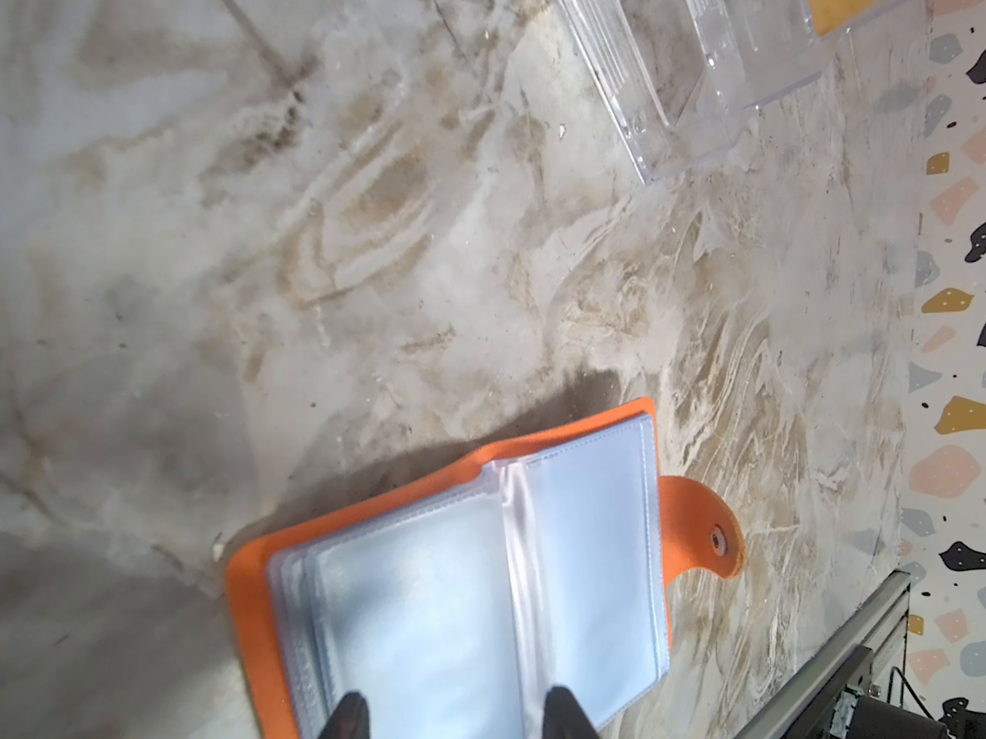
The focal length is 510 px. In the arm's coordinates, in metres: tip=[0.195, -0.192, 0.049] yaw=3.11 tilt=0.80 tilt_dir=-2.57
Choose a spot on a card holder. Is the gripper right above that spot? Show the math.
Card holder: at (462, 609)
Spot straight below the gripper: (377, 674)
Offset right in the image: about 0.023 m
Offset up in the image: about 0.009 m
Image right, in the arm's axes = (cos(yaw), sin(yaw)) = (cos(3.11), sin(3.11)) = (-1.000, 0.032)
Image up, in the arm's axes = (-sin(yaw), cos(yaw)) = (-0.032, -1.000)
Move = offset right * image right + offset up * image up = 0.023 * (-1.000, 0.032) + 0.009 * (-0.032, -1.000) = (-0.023, -0.008) m
Goal = tip + move = (0.195, -0.192) + (-0.023, -0.008) = (0.172, -0.200) m
Length of the move = sqrt((-0.023)^2 + (-0.008)^2) = 0.024 m
Lined up (within 0.02 m)? 0.024 >= 0.02, so no
